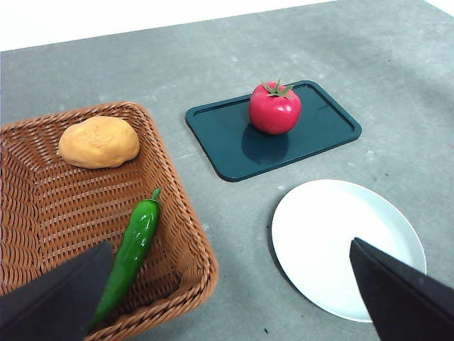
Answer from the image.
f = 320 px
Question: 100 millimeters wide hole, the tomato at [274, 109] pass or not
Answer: Yep.

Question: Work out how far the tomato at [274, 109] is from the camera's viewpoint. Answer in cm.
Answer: From the viewpoint of this photo, the tomato at [274, 109] is 47.9 centimeters away.

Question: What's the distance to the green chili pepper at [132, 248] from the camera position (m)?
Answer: Measured from the camera, the green chili pepper at [132, 248] is 0.338 meters away.

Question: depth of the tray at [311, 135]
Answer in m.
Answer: The range from the camera to the tray at [311, 135] is 0.536 meters.

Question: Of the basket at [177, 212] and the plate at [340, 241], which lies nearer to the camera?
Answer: In the comparison between the basket at [177, 212] and the plate at [340, 241], the closer to the camera is the basket.

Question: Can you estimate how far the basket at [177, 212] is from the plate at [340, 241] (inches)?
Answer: The distance separating the plate at [340, 241] and the basket at [177, 212] is roughly 8.2 inches.

